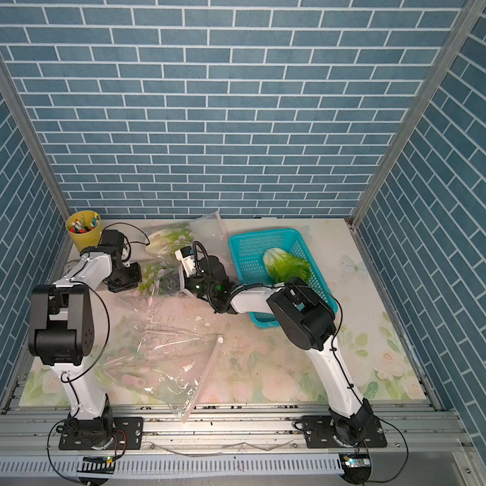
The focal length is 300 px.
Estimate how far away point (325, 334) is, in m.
0.616
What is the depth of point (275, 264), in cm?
100.0
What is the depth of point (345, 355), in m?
0.892
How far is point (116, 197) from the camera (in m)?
1.183
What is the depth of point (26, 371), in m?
0.873
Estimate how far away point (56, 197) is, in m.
1.139
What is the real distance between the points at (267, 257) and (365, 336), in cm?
38.8
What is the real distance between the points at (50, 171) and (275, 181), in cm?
82.3
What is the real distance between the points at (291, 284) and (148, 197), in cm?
73.5
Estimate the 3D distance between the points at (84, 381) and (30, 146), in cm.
78.3
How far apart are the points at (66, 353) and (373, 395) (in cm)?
79.7
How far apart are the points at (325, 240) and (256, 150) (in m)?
0.464
